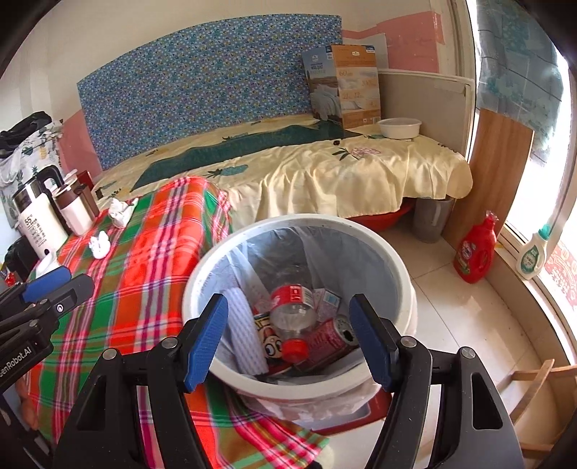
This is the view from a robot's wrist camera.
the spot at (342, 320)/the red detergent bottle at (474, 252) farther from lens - The red detergent bottle at (474, 252).
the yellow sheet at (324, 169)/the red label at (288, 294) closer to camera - The red label.
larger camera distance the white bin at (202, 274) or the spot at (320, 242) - The spot at (320, 242).
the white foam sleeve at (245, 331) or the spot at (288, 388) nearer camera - The spot at (288, 388).
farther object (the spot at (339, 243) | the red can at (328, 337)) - The spot at (339, 243).
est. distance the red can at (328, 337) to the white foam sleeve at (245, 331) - 3.9 inches.
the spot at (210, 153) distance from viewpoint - 38.3 inches.
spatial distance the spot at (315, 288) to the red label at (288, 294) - 3.7 inches.
